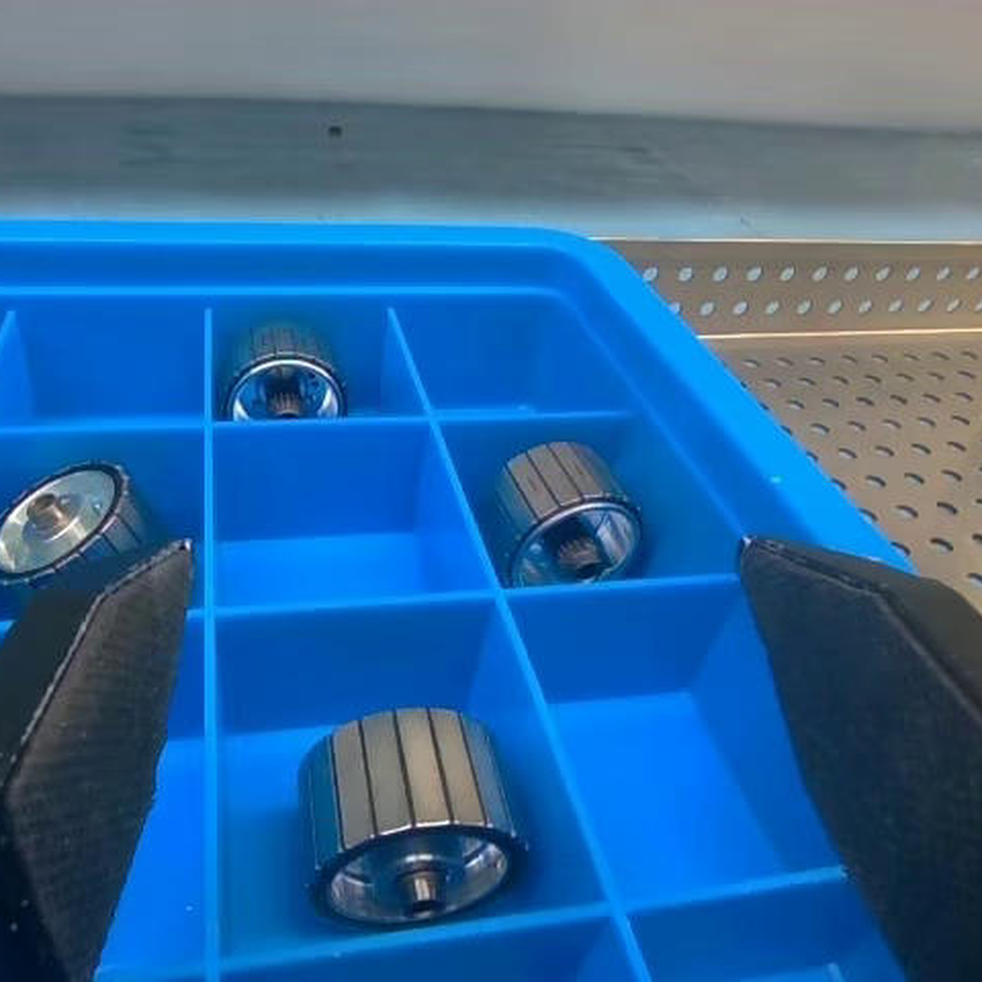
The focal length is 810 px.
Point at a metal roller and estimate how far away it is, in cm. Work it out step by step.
Location: (414, 837)
Edge pixels: (312, 847), (502, 784)
Size in pixels = √((502 − 312)² + (847 − 784)²) = 200 px
Physical size ≈ 3.1 cm
Distance = focal length × physical size ÷ size in pixels = 810 × 3.1 ÷ 200 = 12.6 cm
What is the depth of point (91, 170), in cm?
43.7
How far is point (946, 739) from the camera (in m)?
0.07
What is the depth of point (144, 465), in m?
0.18
